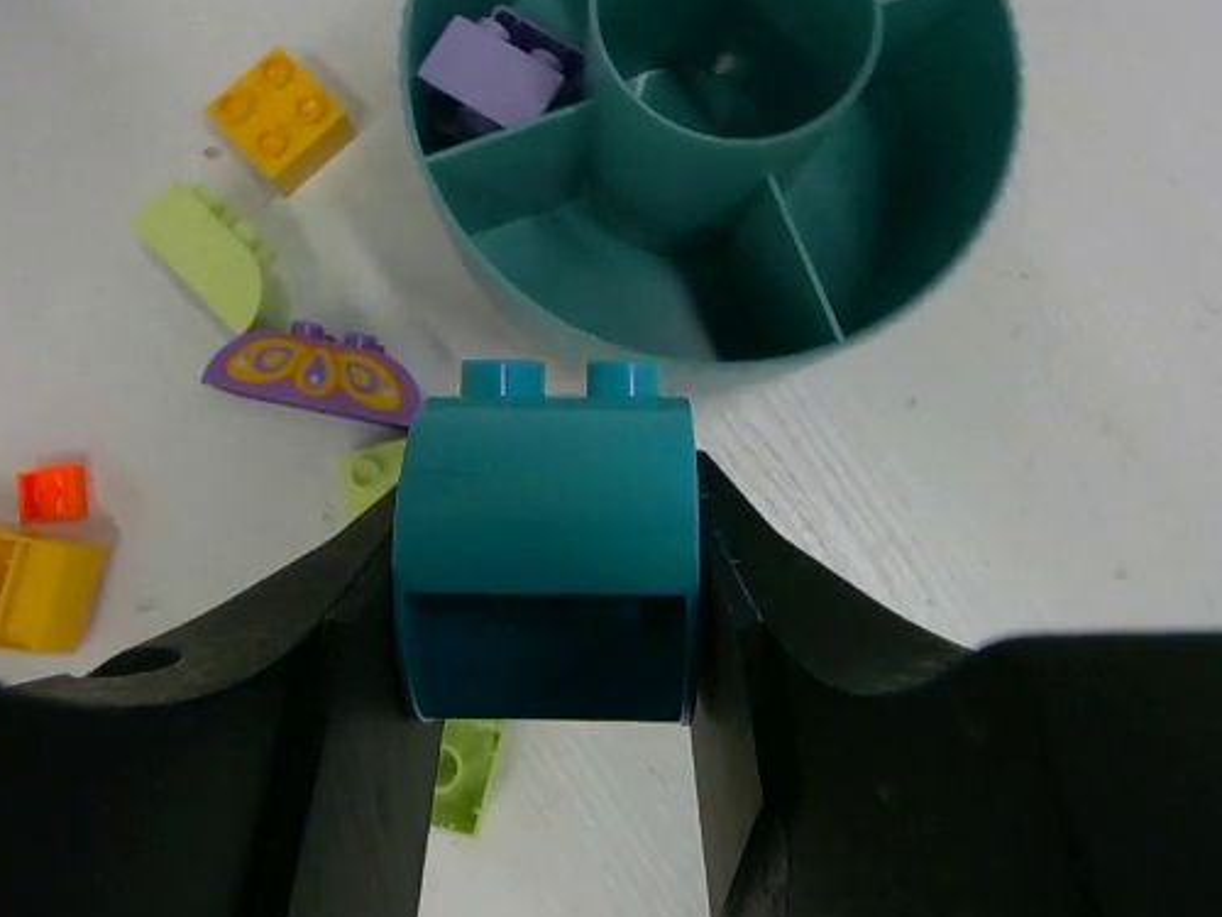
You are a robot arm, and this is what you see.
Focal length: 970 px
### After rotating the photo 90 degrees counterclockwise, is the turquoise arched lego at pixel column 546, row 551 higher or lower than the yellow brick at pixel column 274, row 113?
higher

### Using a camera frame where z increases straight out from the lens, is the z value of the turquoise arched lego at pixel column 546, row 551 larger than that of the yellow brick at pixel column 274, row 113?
no

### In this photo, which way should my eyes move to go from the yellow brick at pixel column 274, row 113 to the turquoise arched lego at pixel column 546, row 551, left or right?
right

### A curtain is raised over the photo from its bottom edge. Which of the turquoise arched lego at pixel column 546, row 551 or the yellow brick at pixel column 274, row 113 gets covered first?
the turquoise arched lego

